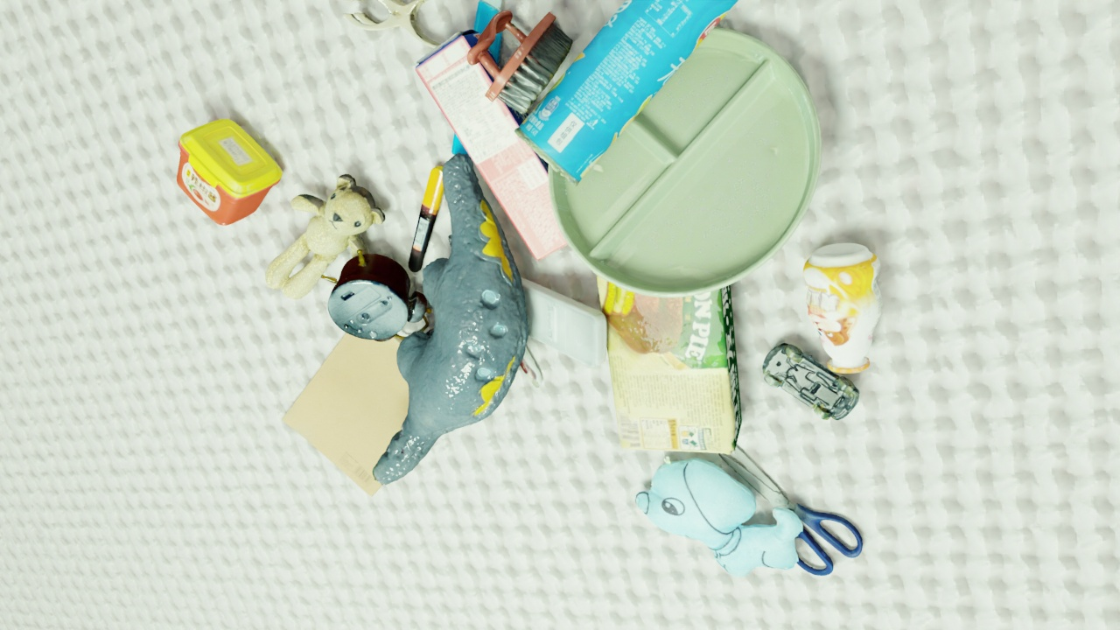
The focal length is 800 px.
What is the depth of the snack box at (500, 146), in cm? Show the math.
Edges: (442, 46), (551, 255)
Physical size parallel to the image plane ≈ 21.6 cm
Size in pixels = √((551 − 442)² + (255 − 46)²) = 236 px
Distance = focal length × physical size / size in pixels = 800 × 21.6 / 236 = 73.2 cm
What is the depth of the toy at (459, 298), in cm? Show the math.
Edges: (470, 158), (386, 484)
Physical size parallel to the image plane ≈ 33.4 cm
Size in pixels = √((470 − 386)² + (484 − 158)²) = 337 px
Distance = focal length × physical size / size in pixels = 800 × 33.4 / 337 = 79.3 cm
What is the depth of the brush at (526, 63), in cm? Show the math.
Edges: (548, 12), (489, 99)
Physical size parallel to the image plane ≈ 8.8 cm
Size in pixels = √((548 − 489)² + (99 − 12)²) = 105 px
Distance = focal length × physical size / size in pixels = 800 × 8.8 / 105 = 67.0 cm
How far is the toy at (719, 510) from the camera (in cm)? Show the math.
Edges: (653, 475), (796, 562)
Physical size parallel to the image plane ≈ 17.1 cm
Size in pixels = √((796 − 653)² + (562 − 475)²) = 167 px
Distance = focal length × physical size / size in pixels = 800 × 17.1 / 167 = 81.9 cm
